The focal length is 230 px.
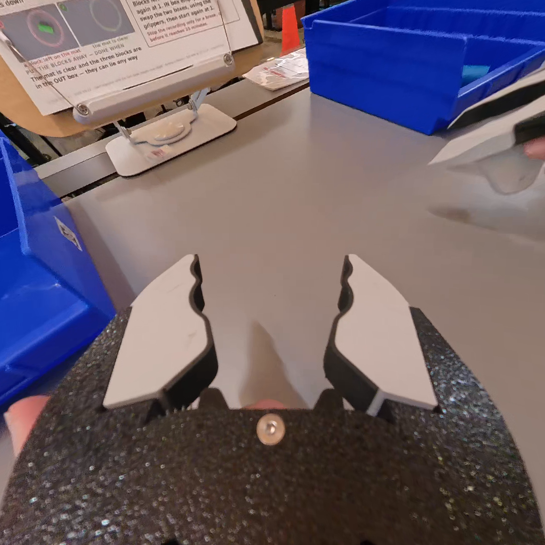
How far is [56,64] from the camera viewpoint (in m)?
0.254

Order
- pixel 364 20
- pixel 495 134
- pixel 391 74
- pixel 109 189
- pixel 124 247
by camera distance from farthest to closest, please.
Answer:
pixel 364 20, pixel 109 189, pixel 391 74, pixel 124 247, pixel 495 134

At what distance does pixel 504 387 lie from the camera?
0.503ft

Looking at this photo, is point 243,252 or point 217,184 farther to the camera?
point 217,184

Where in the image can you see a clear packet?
[280,70]

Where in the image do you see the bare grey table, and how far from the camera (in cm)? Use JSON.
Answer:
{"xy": [295, 206], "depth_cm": 28.1}

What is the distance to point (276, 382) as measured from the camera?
0.574 ft

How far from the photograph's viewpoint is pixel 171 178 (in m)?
0.356

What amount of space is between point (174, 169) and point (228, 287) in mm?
258

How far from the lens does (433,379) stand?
63 millimetres

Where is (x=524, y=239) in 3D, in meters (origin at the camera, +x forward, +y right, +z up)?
(0.212, 0.233, 0.031)

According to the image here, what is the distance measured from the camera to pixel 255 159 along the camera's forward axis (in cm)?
35.2

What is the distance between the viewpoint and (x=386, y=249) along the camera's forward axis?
22.8cm

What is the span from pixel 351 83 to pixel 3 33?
0.431 metres

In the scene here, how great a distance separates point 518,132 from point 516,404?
18.2 cm

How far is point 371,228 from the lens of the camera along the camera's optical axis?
0.246 meters

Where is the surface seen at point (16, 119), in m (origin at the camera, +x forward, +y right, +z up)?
(0.259, -0.289, 0.174)

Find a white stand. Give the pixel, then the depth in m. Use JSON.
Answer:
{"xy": [171, 139], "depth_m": 0.410}

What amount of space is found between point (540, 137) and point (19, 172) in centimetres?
44.3

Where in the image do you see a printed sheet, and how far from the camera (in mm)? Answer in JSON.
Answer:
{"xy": [118, 44], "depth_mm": 268}

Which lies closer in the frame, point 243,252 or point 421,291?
point 421,291
